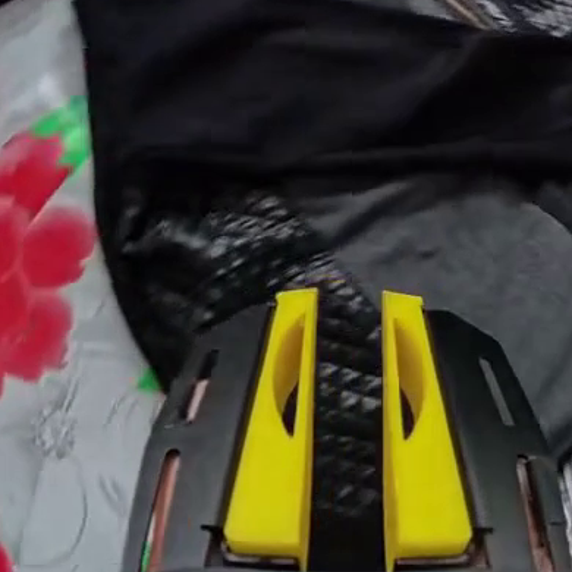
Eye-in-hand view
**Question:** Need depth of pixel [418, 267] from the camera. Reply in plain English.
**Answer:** Pixel [418, 267] sits 9.4 in from the camera.

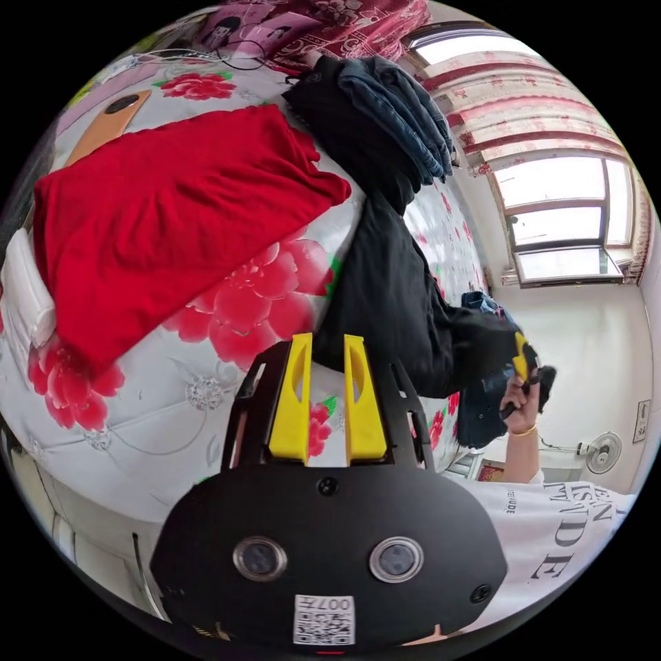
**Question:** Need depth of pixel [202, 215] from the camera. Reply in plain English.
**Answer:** Pixel [202, 215] sits 5.0 in from the camera.

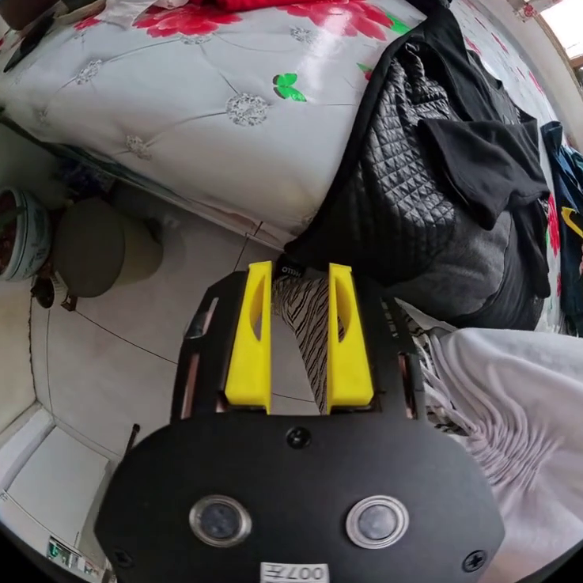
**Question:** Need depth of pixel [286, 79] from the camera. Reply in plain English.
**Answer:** Pixel [286, 79] sits 5.5 in from the camera.

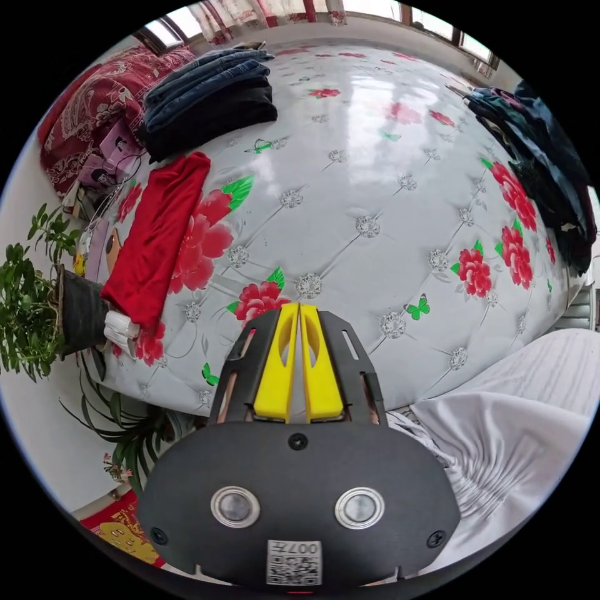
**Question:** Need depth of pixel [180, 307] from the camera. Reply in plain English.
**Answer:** Pixel [180, 307] sits 10.0 in from the camera.

